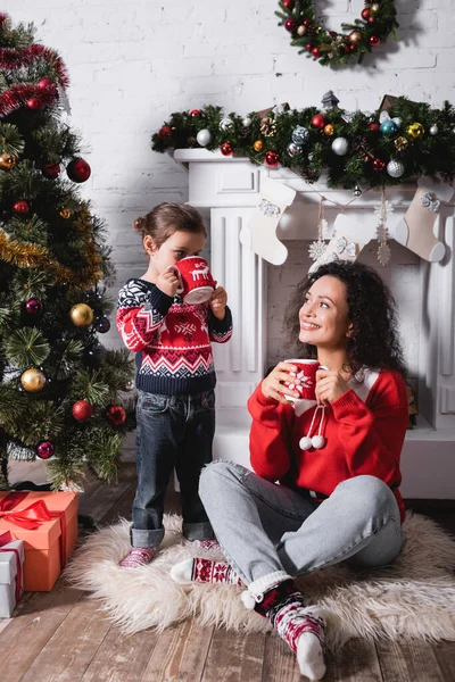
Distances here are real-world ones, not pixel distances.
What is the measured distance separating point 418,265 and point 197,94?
116 centimetres

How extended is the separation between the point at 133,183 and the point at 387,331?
1.51 m

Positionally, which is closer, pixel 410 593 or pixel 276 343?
pixel 410 593

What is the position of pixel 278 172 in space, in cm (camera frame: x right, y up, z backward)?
(19, 63, -257)

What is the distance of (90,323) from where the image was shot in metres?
2.14

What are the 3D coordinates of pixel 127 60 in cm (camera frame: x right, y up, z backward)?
(-41, 116, -288)

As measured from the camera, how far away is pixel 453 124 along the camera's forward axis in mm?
2367

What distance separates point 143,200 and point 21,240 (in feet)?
3.29

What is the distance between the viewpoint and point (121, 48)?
9.41 feet

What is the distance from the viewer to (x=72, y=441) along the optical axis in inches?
83.4

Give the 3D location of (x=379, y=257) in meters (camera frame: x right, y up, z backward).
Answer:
(0.55, 0.30, -2.50)

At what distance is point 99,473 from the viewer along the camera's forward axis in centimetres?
208

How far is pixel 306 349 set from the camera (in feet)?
6.50

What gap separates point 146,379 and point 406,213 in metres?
1.23

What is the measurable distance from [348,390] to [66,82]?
4.51 feet

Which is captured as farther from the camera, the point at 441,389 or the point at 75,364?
the point at 441,389

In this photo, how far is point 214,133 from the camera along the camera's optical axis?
98.3 inches

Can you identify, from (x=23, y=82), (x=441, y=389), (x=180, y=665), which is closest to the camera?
(x=180, y=665)

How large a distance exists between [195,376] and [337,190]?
1053 millimetres

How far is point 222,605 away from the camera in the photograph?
1.61 metres

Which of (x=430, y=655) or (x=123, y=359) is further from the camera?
(x=123, y=359)

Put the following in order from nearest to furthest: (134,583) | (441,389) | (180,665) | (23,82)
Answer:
(180,665) < (134,583) < (23,82) < (441,389)

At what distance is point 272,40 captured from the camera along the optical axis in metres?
2.80
